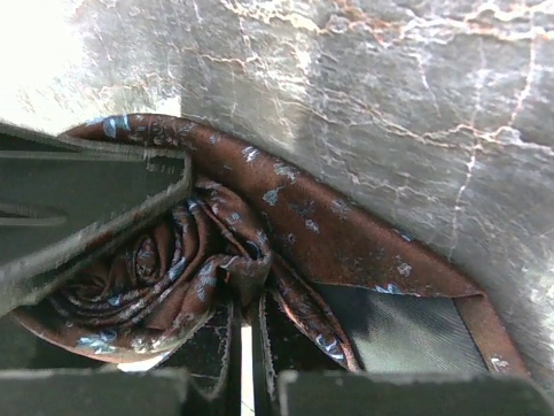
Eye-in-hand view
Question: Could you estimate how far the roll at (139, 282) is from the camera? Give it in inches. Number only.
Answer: 5.4

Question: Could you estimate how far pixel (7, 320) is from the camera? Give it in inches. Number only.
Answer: 6.1

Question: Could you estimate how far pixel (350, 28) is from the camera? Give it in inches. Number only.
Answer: 3.0

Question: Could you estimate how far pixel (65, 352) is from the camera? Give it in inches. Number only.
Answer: 6.0

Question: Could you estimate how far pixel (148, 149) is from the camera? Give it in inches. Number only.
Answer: 4.8

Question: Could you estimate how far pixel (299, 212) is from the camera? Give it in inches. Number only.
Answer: 4.5

